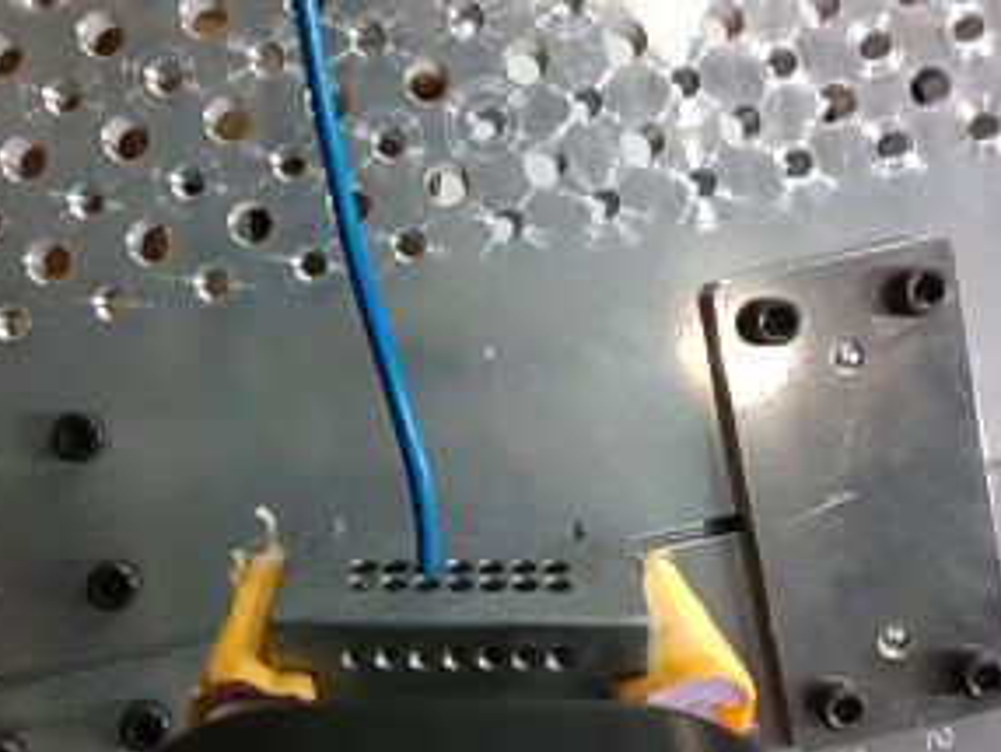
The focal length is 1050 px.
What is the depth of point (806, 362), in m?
0.21
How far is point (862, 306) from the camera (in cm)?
21.5
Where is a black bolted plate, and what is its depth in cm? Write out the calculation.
Position in the image: (862, 491)
Edges: (824, 256), (899, 733)
Size in pixels = sqrt((899 - 824)^2 + (733 - 256)^2) = 483 px
Physical size: about 10.1 cm
Distance from the camera = focal length * physical size / size in pixels = 1050 * 10.1 / 483 = 22.0 cm
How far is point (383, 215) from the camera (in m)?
0.21
